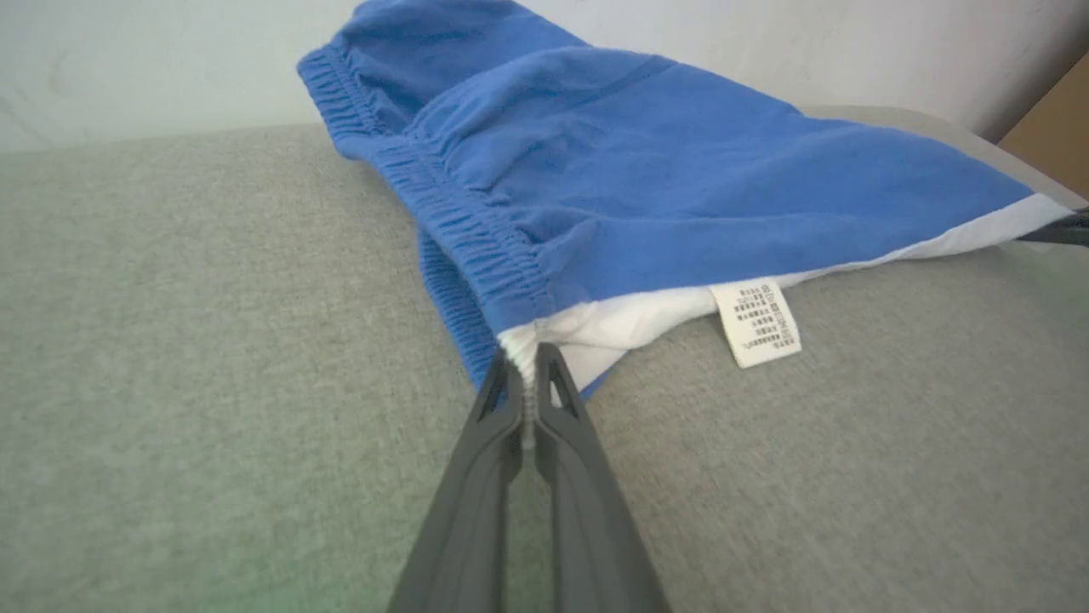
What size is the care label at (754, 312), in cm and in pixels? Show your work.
True size ≈ 2.8 cm
Edge pixels: (744, 282), (771, 360)
Size in pixels = √((771 − 744)² + (360 − 282)²) = 83 px
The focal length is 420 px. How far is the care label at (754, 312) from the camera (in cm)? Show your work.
Depth = focal length × true size / size in pixels = 420 × 2.8 / 83 = 14.2 cm
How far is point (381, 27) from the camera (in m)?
0.175
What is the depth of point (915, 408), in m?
0.139
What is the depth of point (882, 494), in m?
0.116
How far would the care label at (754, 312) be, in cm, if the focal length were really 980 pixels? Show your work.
Depth = focal length × true size / size in pixels = 980 × 2.8 / 83 = 33.1 cm
